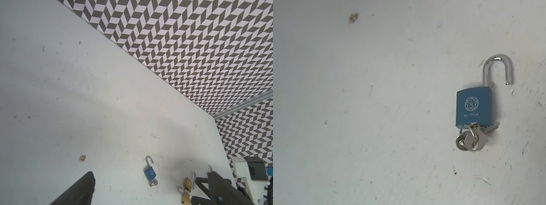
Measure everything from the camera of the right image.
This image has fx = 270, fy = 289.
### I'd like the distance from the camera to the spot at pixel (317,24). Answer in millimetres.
About 312 mm.

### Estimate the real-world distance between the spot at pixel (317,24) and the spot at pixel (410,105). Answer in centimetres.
approx 14.4 cm

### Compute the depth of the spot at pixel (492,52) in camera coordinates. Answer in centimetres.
I'd say 19.2 cm.

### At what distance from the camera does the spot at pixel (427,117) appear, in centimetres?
Its depth is about 21.1 cm.

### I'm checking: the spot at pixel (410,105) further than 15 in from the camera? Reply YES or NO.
NO

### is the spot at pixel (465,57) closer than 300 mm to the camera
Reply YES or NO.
YES

